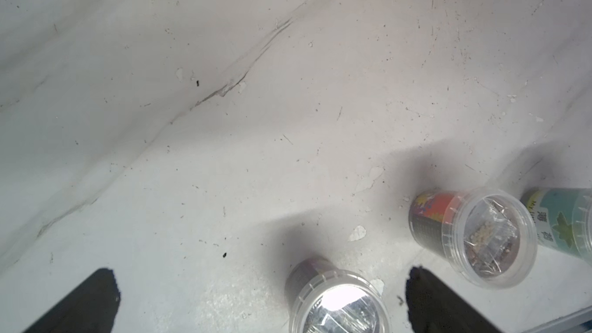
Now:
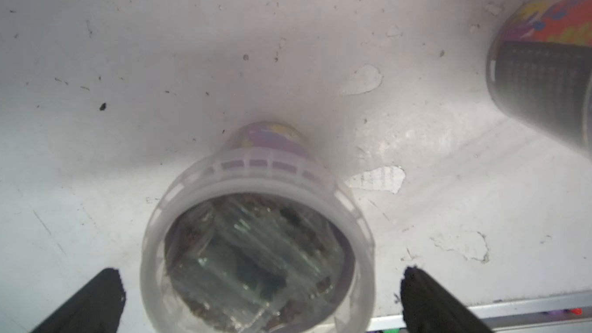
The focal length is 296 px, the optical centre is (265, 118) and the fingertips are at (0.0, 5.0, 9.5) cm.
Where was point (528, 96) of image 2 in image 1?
[427, 239]
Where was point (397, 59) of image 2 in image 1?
[371, 222]
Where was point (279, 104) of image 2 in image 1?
[320, 247]
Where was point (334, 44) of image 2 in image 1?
[343, 216]
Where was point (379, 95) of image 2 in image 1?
[366, 240]
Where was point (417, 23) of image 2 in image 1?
[377, 205]
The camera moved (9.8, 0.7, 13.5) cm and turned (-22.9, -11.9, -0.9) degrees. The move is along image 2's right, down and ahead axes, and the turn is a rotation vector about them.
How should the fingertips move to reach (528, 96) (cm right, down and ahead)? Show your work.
Match in image 1: (427, 239)
Lens distortion: small, but non-square pixels can throw off triangulation
Estimated depth ≈ 10.3 cm
Right of the camera = (x − centre x) × depth / focal length = (528 − 265) × 10.3 / 296 = 9.2 cm
Down from the camera = (y − centre y) × depth / focal length = (96 − 118) × 10.3 / 296 = -0.8 cm
Offset = (right, down, depth) − fingertips = (9.2, -0.8, 10.3) − (0.0, 5.0, 9.5) = (9.2, -5.8, 0.8) cm
Between the fingers? no
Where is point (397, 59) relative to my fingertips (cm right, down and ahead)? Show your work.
Match in image 1: (371, 222)
Lens distortion: small, but non-square pixels can throw off triangulation
Estimated depth ≈ 12.8 cm
Right of the camera ≈ 5.7 cm
Down from the camera ≈ -2.4 cm
Offset = (right, down, depth) − fingertips = (5.7, -2.4, 12.8) − (0.0, 5.0, 9.5) = (5.7, -7.4, 3.3) cm
Between the fingers? no
